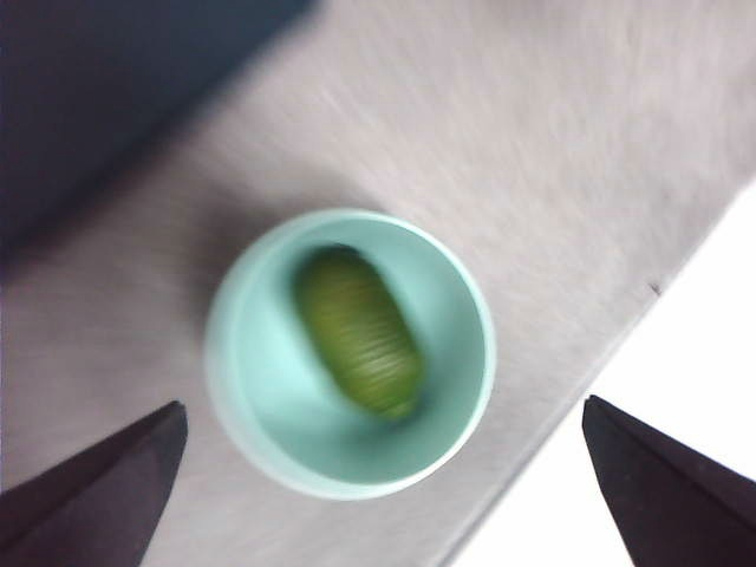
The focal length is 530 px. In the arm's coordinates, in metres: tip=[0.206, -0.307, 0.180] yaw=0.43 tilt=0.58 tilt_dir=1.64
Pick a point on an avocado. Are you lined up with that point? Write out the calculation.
Avocado: pixel (358, 333)
Where the gripper would land: (322, 396)
Offset right in the picture ~ 0.012 m
Offset up in the picture ~ 0.029 m
Picture right, in the arm's axes = (cos(yaw), sin(yaw)) = (cos(0.43), sin(0.43)) = (0.909, 0.417)
Picture up, in the arm's axes = (-sin(yaw), cos(yaw)) = (-0.417, 0.909)
Move = offset right * picture right + offset up * picture up = 0.012 * (0.909, 0.417) + 0.029 * (-0.417, 0.909) = (-0.001, 0.031) m
New position = tip + move = (0.206, -0.307) + (-0.001, 0.031) = (0.205, -0.276) m
Length of the move = sqrt((-0.001)**2 + 0.031**2) = 0.031 m
Lined up (within 0.02 m)? 0.031 >= 0.02, so no
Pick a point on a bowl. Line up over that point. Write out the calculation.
Bowl: pixel (467, 343)
Where the gripper would land: (322, 396)
Offset right in the picture ~ 0.065 m
Offset up in the picture ~ 0.025 m
Picture right, in the arm's axes = (cos(yaw), sin(yaw)) = (cos(0.43), sin(0.43)) = (0.909, 0.417)
Picture up, in the arm's axes = (-sin(yaw), cos(yaw)) = (-0.417, 0.909)
Move = offset right * picture right + offset up * picture up = 0.065 * (0.909, 0.417) + 0.025 * (-0.417, 0.909) = (0.049, 0.050) m
New position = tip + move = (0.206, -0.307) + (0.049, 0.050) = (0.255, -0.257) m
Length of the move = sqrt(0.049**2 + 0.050**2) = 0.070 m
Lined up before the move (within 0.02 m)? 0.070 >= 0.02, so no
